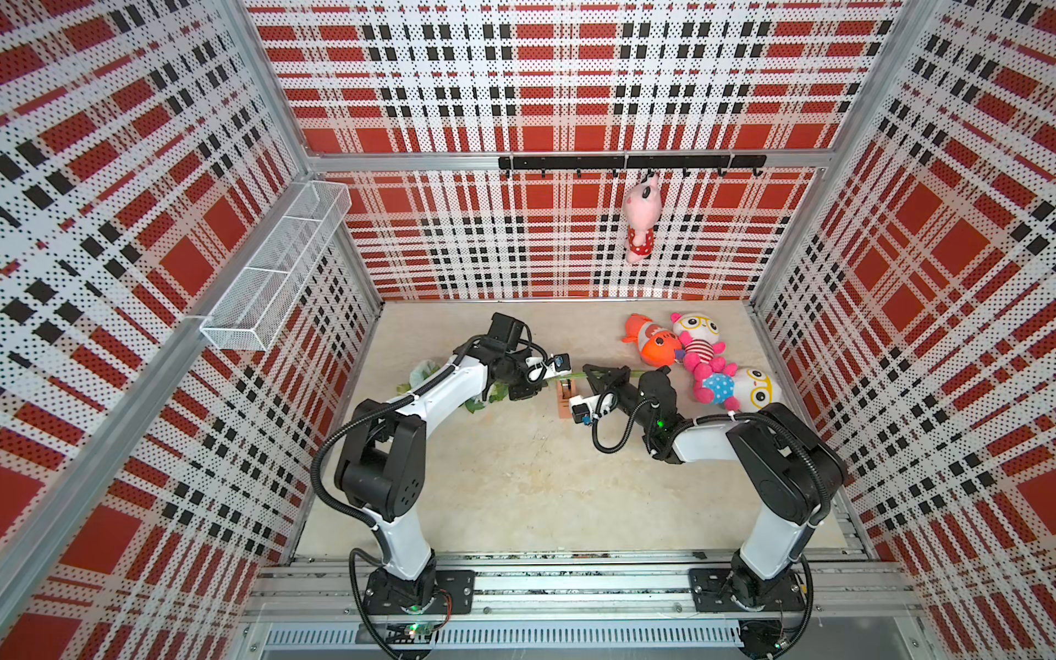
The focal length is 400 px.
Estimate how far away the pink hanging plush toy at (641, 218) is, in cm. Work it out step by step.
Opposite edges: (641, 179), (641, 256)
Real span ≈ 18.0 cm
Span in pixels = 256 - 179 = 77 px
Distance = focal length × real span / span in pixels = 400 × 18.0 / 77 = 93.5 cm
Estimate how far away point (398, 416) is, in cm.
50.8
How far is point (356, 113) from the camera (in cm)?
84.8
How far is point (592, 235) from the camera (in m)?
1.12
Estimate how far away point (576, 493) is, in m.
0.87
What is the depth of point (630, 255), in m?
1.03
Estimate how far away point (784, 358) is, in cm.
115.9
